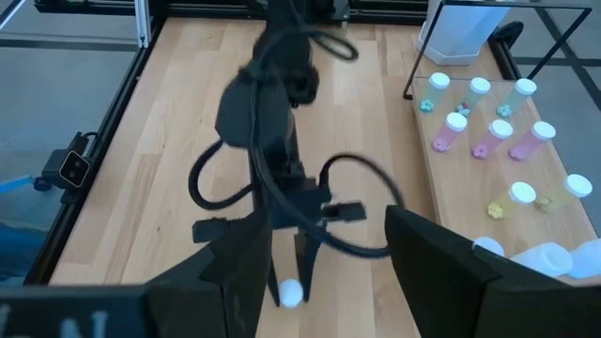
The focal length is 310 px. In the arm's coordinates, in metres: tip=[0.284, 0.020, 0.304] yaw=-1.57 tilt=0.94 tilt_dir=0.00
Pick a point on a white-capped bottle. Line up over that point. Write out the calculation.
White-capped bottle: pixel (292, 295)
Where the gripper would land: (308, 320)
Error right in the picture ≈ -0.019 m
Error up in the picture ≈ 0.018 m
Picture right, in the arm's axes = (cos(yaw), sin(yaw)) = (cos(-1.57), sin(-1.57)) = (0.001, -1.000)
Picture up, in the arm's axes = (-sin(yaw), cos(yaw)) = (1.000, 0.001)
Move = error right × picture right + error up × picture up = -0.019 × (0.001, -1.000) + 0.018 × (1.000, 0.001) = (0.018, 0.019) m
New position = tip + move = (0.284, 0.020) + (0.018, 0.019) = (0.302, 0.039) m
Length of the move = √(0.018² + 0.019²) = 0.026 m
Lined up already (within 0.02 m)? 0.026 ≥ 0.02, so no
